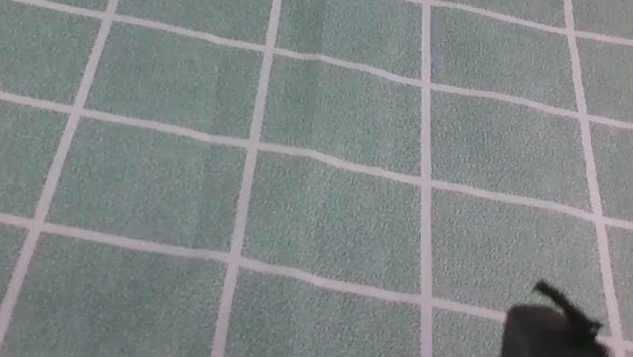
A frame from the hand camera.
which nearer the spot at pixel (163, 117) vs the spot at pixel (8, 312): The spot at pixel (8, 312).
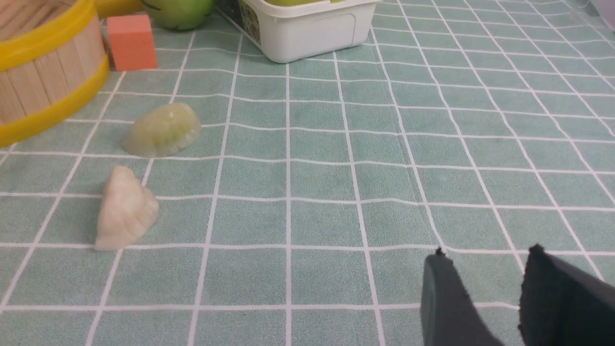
which nearer the spot at pixel (422, 32) vs the spot at pixel (191, 98): The spot at pixel (191, 98).
